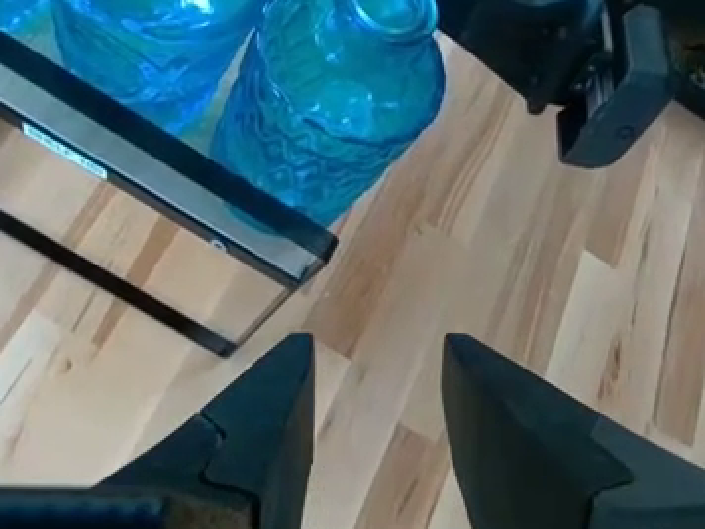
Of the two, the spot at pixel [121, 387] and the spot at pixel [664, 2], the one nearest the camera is the spot at pixel [664, 2].
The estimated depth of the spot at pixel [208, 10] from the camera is 18.3 centimetres.
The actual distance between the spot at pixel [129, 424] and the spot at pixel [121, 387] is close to 2.1 centimetres.
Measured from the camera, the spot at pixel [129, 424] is 35.2 centimetres away.
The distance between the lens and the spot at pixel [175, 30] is 18.1 centimetres.
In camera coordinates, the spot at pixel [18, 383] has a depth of 33.7 centimetres.
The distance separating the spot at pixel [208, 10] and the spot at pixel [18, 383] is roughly 24.8 centimetres.
